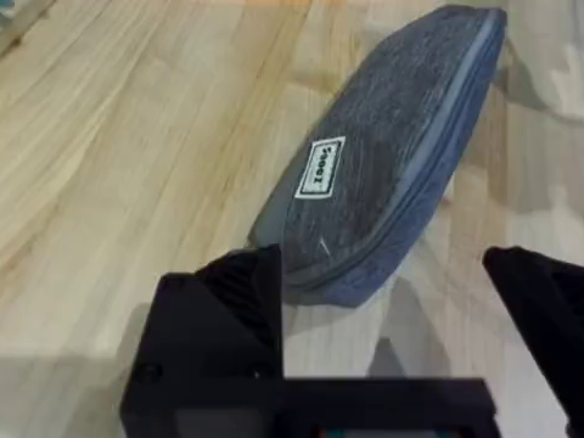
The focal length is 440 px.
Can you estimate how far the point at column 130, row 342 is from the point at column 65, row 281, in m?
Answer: Approx. 0.043 m
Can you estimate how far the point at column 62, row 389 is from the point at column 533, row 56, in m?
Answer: Approx. 0.455 m
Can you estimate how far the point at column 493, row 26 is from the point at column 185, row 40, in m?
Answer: Approx. 0.185 m
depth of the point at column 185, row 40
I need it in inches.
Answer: Approx. 11.5 in
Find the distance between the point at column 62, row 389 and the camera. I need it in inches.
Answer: Approx. 7.5 in
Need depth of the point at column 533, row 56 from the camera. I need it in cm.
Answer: Approx. 41.7 cm
